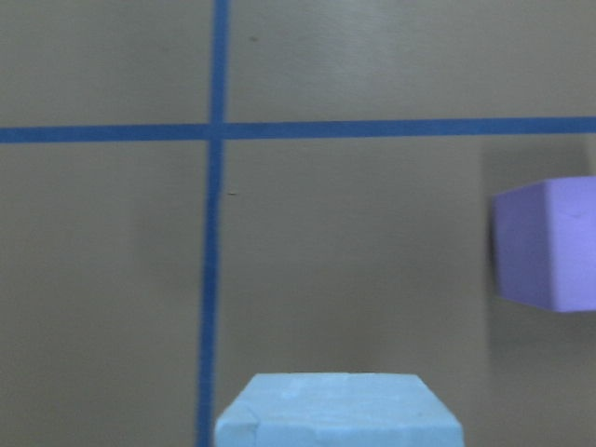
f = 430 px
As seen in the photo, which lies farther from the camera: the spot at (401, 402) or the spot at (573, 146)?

spot at (573, 146)

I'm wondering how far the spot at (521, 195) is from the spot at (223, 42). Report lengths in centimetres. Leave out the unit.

19.4

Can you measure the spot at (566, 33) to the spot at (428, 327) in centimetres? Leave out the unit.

19.8

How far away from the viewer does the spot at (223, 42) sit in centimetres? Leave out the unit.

26.7

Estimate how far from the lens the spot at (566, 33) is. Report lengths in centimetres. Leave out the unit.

26.2

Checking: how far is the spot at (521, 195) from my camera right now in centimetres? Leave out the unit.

22.0

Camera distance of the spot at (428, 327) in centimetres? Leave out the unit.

25.3

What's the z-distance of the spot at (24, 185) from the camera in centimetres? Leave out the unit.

26.5

